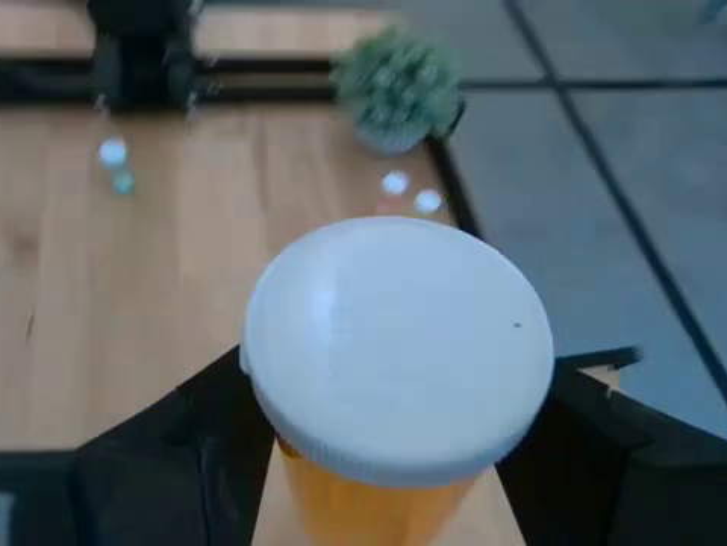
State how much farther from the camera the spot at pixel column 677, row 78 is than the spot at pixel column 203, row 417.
Roughly 236.2 centimeters.
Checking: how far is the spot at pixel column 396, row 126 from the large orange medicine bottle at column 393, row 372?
Straight line: 53.6 centimeters.
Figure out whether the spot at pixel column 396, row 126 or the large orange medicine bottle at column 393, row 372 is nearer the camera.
The large orange medicine bottle at column 393, row 372 is closest.
